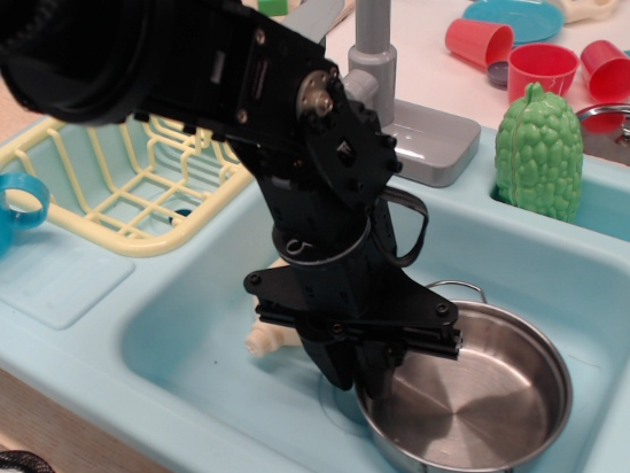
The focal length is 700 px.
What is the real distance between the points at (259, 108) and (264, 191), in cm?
6.4
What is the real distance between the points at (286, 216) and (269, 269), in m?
0.071
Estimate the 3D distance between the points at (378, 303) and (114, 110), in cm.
16.9
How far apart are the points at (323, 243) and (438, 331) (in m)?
0.072
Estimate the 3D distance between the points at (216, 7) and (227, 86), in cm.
2.1
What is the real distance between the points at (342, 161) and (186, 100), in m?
0.071
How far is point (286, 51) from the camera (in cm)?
20.2
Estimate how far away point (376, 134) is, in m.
0.254
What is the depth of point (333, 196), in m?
0.255
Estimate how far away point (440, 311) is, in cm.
29.3
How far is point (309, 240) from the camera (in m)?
0.271
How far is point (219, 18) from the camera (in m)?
0.185
